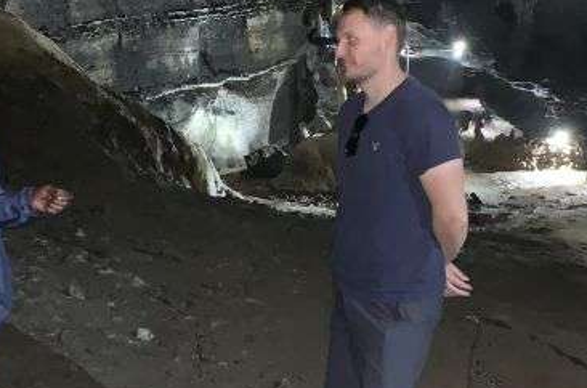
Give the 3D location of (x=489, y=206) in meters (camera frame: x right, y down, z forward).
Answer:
(3.80, 0.24, 15.61)

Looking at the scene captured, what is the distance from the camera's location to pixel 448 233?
9.33ft

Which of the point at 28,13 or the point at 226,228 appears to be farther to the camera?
the point at 28,13

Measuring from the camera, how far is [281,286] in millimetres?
6596

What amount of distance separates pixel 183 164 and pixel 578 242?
6.06m

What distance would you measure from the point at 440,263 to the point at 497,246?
23.9 ft

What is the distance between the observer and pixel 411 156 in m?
2.80

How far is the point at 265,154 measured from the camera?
58.1 ft

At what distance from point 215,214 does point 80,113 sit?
2.22 meters

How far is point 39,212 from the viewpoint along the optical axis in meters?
3.05

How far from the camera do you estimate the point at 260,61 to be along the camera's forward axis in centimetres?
1825

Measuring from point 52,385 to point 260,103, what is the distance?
564 inches

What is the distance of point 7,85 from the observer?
896 centimetres

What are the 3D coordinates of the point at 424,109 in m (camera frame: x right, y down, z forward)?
(0.45, -0.29, 2.81)

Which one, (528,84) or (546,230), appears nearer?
(546,230)

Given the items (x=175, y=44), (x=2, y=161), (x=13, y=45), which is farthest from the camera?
(x=175, y=44)

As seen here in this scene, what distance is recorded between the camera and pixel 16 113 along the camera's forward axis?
8526mm

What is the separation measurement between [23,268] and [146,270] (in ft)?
3.25

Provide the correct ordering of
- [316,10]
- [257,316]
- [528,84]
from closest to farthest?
1. [257,316]
2. [316,10]
3. [528,84]

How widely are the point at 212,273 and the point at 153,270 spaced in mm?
507

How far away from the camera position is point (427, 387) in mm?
4974

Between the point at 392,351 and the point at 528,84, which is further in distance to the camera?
the point at 528,84

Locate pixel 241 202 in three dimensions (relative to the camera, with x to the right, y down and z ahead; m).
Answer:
(-0.63, 0.11, 9.49)
